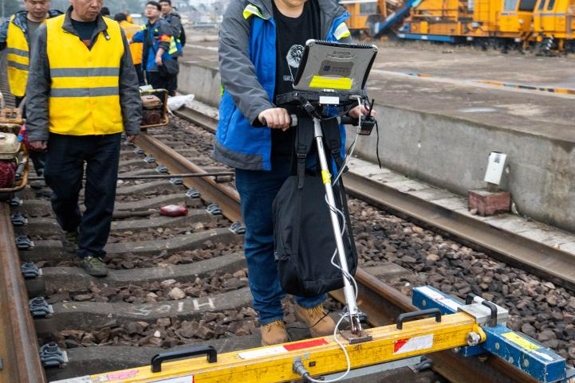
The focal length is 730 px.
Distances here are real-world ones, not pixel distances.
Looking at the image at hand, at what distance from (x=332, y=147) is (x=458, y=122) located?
4.69 metres

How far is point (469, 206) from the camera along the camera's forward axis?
706 cm

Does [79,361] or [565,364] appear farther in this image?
[79,361]

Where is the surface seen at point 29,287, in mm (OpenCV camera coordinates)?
(-1607, 594, 4699)

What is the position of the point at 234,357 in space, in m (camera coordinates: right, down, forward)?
(-0.21, 0.68, 3.02)

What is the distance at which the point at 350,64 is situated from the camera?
10.7 ft

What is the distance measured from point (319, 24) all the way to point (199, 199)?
3.70 meters

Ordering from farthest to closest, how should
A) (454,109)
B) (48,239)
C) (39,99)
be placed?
(454,109) → (48,239) → (39,99)

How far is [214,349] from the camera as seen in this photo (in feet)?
9.69

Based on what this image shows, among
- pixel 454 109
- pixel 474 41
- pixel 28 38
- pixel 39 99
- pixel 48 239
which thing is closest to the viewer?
pixel 39 99

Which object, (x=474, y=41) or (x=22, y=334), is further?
(x=474, y=41)

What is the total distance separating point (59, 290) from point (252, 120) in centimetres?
228

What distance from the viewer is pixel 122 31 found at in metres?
5.30

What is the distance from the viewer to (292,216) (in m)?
3.41

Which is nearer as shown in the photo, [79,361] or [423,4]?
[79,361]

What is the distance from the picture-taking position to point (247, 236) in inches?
154

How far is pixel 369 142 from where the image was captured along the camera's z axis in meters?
9.74

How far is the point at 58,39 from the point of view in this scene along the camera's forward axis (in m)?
4.94

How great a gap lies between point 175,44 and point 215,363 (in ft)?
34.2

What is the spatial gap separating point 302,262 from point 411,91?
9458 mm

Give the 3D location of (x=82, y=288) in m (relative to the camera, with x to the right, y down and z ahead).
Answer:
(-1.34, 0.63, 4.91)

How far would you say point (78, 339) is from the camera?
4202 millimetres

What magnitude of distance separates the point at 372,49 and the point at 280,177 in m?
0.86
